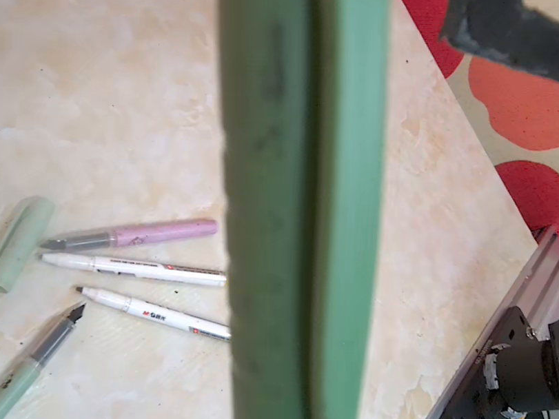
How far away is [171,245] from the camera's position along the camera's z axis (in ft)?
1.097

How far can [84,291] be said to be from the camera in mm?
285

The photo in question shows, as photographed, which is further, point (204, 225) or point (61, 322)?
point (204, 225)

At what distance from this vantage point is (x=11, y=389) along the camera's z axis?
24.1 cm

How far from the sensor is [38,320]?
268 millimetres

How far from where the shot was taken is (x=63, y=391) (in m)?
0.261

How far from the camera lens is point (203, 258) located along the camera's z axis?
34.5 cm

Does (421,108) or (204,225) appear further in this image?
(421,108)

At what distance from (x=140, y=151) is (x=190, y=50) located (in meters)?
0.113

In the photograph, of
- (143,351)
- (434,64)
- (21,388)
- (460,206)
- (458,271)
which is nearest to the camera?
(21,388)

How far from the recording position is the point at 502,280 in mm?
574

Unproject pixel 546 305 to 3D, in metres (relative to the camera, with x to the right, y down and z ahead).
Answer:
(0.354, 0.121, 0.608)

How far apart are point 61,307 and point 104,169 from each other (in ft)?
0.310

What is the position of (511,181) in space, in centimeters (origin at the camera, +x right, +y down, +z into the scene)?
(36.1, -3.9, 72.4)

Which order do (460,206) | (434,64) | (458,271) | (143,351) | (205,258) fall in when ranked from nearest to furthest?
1. (143,351)
2. (205,258)
3. (458,271)
4. (460,206)
5. (434,64)

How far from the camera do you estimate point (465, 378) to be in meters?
0.461

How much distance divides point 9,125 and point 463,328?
1.485 feet

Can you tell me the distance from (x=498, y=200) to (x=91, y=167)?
0.537 m

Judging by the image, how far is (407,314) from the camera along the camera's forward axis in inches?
17.80

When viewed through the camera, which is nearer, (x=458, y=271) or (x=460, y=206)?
(x=458, y=271)

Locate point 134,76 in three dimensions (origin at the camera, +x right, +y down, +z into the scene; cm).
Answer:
(-11.4, -9.6, 36.8)

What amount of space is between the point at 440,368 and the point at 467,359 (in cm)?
4.7

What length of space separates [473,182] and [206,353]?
1.459 ft
